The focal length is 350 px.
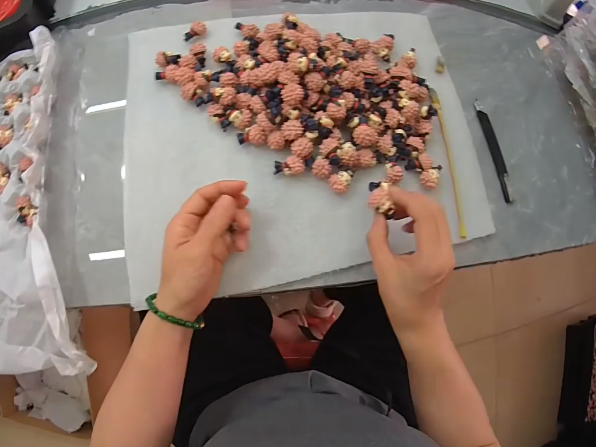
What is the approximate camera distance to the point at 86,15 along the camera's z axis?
38.5cm

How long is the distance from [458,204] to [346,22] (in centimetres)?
27.2

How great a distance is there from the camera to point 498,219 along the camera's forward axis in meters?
0.38

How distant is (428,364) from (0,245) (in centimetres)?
44.5

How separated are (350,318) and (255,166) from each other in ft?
1.13

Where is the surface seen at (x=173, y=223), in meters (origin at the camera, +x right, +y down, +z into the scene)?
(-0.105, -0.001, 0.287)

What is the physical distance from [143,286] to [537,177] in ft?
1.66

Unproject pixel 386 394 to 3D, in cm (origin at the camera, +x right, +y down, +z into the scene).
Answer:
(12.1, 21.9, 41.1)

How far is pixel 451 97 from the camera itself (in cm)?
39.8

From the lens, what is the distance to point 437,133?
0.38 m

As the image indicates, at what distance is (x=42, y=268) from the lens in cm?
26.3

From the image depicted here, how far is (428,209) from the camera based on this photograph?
27.4 cm

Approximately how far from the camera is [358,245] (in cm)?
35.2

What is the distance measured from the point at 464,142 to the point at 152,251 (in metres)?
0.37

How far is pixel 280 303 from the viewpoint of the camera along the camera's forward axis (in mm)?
832

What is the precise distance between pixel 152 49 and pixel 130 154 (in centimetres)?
13.9

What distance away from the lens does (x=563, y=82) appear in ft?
1.48

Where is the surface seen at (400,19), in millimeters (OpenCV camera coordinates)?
(150, -286, 420)
